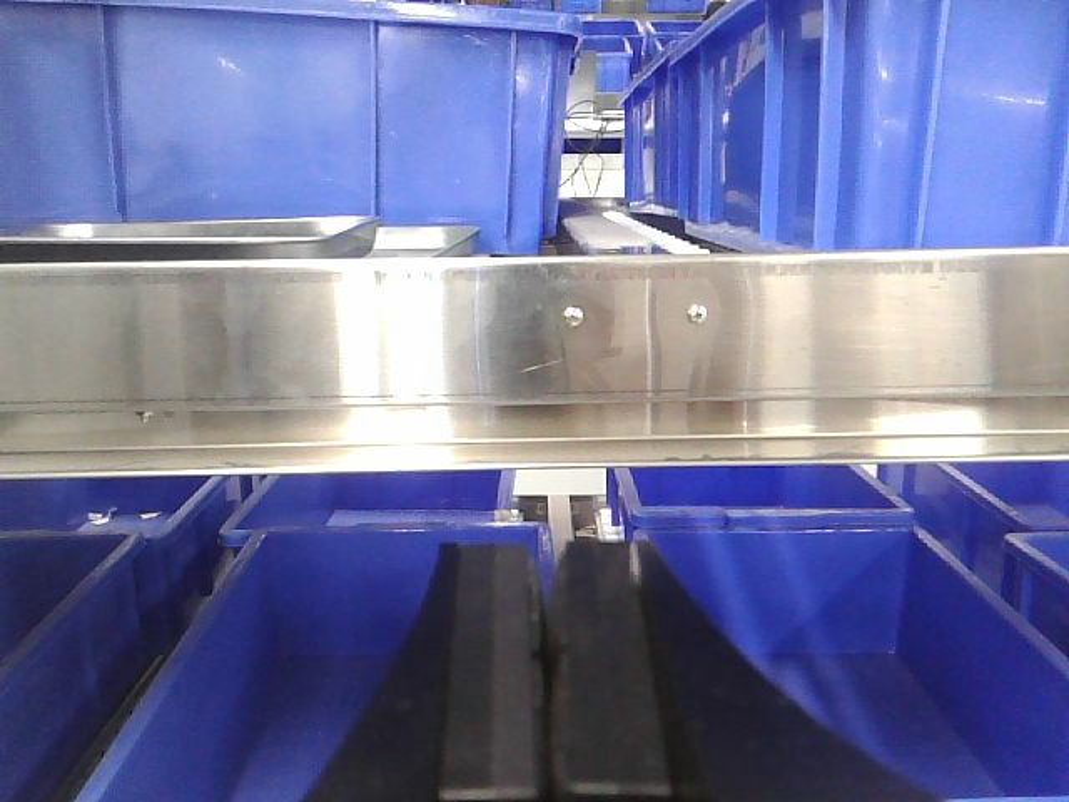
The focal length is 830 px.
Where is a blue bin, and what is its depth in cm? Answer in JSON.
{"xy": [75, 652], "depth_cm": 80.5}
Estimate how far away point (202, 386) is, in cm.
36.4
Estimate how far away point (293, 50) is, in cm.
57.5
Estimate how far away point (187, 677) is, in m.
0.757
